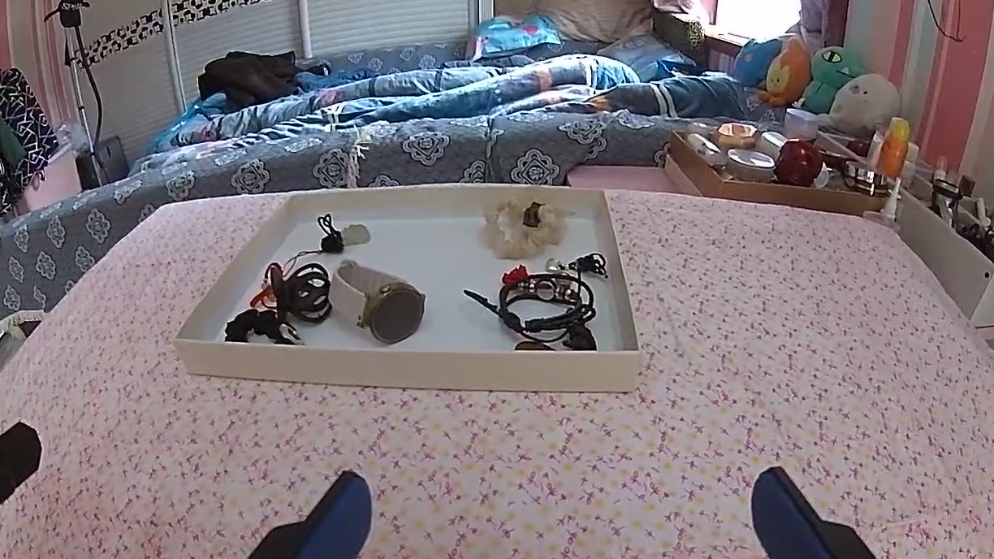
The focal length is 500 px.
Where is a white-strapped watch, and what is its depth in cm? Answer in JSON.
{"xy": [383, 304], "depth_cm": 31.7}
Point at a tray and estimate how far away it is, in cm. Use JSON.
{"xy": [428, 241], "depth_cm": 45.0}
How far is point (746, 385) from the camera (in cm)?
32.1
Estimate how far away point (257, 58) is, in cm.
187.7
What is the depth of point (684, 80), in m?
1.04
